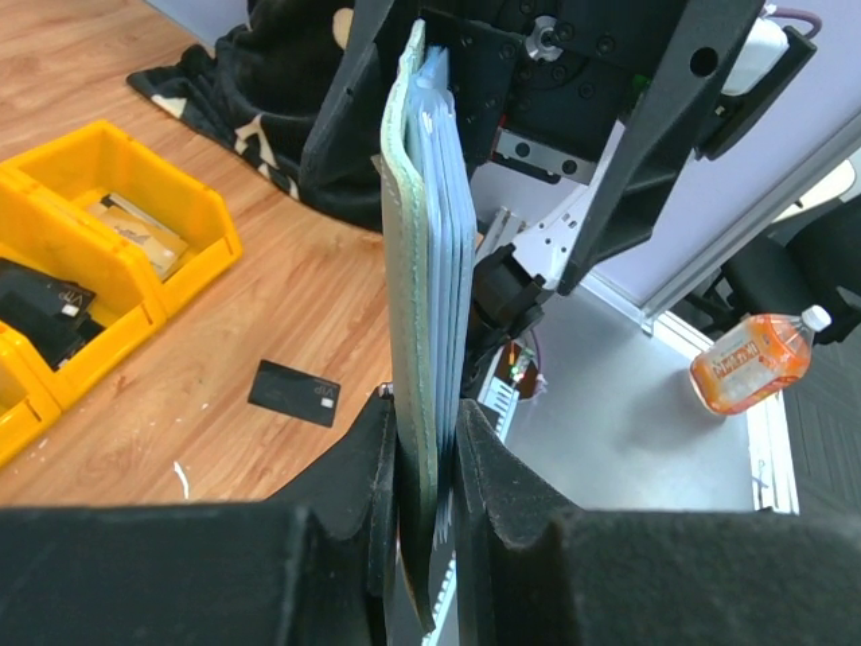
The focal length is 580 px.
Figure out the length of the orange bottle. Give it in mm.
roughly 202 mm

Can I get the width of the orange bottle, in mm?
roughly 104 mm

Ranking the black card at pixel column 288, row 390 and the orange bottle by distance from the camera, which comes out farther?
the orange bottle

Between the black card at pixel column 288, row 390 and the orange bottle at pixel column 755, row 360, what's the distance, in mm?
roughly 634 mm

